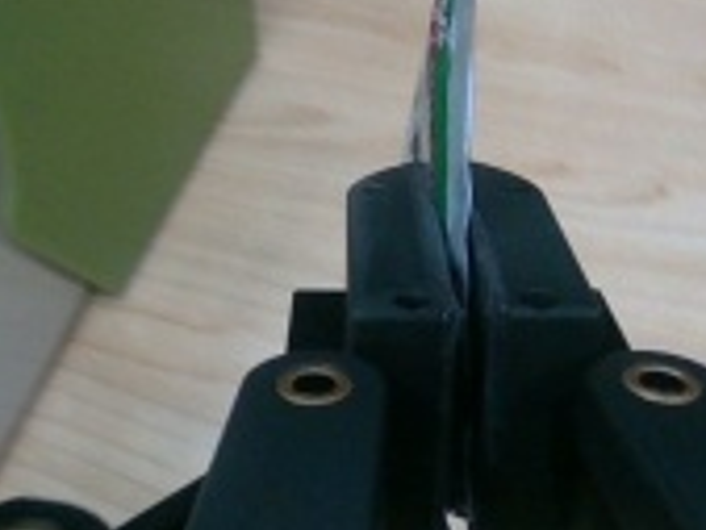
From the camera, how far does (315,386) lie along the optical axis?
0.244ft

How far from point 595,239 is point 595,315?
0.217 m

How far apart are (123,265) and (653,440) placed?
0.218 meters

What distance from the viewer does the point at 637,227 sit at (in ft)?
0.948

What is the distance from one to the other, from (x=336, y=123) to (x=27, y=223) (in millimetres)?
136

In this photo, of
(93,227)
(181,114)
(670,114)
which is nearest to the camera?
(93,227)

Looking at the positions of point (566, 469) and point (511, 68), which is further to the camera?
point (511, 68)

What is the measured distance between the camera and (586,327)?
0.077m

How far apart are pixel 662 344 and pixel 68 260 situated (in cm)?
16.6

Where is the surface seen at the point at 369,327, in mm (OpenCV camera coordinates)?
(1, 5, 77)

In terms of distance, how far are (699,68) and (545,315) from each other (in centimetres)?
29.3

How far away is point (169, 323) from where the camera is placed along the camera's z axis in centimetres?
26.6

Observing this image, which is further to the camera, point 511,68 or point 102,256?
point 511,68

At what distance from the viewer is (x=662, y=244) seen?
285 mm

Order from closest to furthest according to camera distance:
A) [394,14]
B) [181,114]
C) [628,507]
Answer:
[628,507], [181,114], [394,14]

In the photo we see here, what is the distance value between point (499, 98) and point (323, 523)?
0.284 metres

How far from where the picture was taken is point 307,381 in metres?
0.074

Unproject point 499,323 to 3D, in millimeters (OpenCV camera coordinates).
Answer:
(12, 5, 77)

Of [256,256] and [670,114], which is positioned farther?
[670,114]

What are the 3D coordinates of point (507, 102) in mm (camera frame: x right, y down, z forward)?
(56, -59, 324)

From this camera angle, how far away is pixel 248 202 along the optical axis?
295mm

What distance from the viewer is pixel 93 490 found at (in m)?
0.235

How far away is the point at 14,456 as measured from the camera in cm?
24.1
